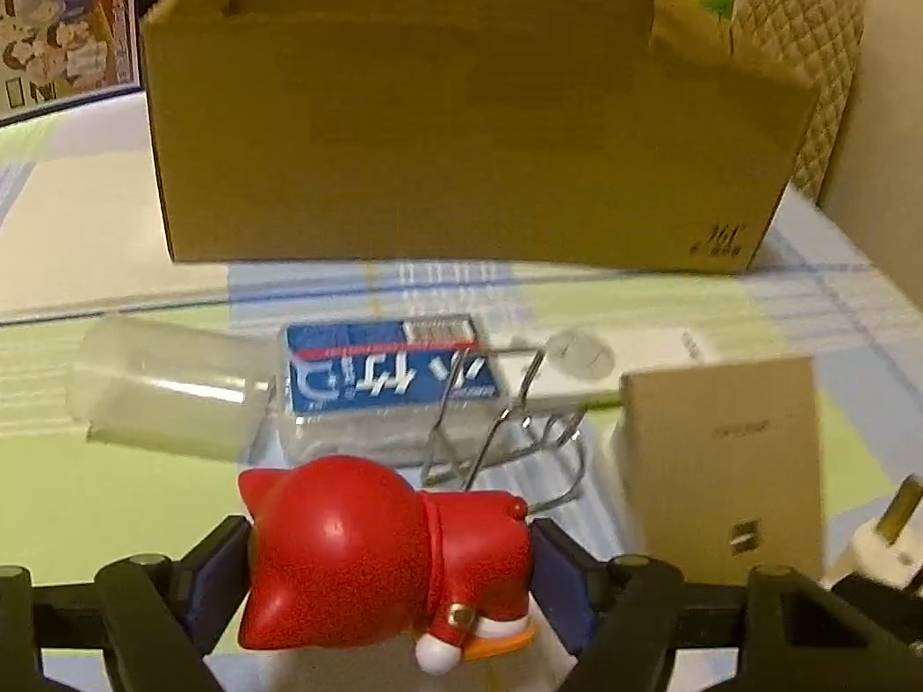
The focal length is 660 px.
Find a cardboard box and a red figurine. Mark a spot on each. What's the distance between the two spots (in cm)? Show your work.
Cardboard box: at (347, 101), depth ≈ 26.2 cm
Red figurine: at (356, 557), depth ≈ 12.3 cm
Gap in the image plane ≈ 15.1 cm
Depth gap = 26.2 − 12.3 = 13.9 cm
Distance = √(gap in the image plane² + depth gap²) = √(15.1² + 13.9²) = 20.5 cm
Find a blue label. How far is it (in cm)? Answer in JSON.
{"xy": [342, 366], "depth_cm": 23.5}
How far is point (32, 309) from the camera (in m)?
0.29
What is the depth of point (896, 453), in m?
0.26
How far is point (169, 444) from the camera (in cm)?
23.9
